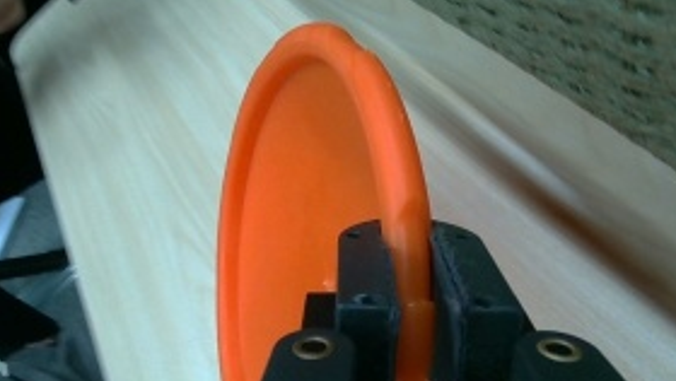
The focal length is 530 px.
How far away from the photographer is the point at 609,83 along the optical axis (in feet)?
0.58

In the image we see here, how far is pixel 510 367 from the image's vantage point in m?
0.07

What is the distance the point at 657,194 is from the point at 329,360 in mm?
161

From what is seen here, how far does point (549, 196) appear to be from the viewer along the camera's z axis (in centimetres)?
19.7

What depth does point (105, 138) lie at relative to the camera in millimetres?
368

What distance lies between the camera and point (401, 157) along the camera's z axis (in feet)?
0.32

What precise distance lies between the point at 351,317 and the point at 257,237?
0.14 m

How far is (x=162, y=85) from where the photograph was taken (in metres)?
0.36

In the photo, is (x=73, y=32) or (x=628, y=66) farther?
(x=73, y=32)

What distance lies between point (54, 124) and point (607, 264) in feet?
1.30

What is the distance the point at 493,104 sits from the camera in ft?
0.75

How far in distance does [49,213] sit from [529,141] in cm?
175.3

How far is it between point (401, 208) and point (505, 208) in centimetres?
12.1

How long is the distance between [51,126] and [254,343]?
30.4 cm

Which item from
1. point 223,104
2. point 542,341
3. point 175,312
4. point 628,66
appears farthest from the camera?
point 223,104

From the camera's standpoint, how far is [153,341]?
260mm

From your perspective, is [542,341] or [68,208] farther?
[68,208]

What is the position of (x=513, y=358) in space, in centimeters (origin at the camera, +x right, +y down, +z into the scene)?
(2.4, 2.3, 6.9)

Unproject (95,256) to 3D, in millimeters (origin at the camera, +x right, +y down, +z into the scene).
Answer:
(-144, 40, 314)

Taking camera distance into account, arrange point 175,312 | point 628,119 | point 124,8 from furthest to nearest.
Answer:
point 124,8, point 175,312, point 628,119

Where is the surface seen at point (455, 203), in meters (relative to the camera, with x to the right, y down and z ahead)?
(0.048, 0.006, 0.215)

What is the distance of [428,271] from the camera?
0.09 metres

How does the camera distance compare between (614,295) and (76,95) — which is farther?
(76,95)
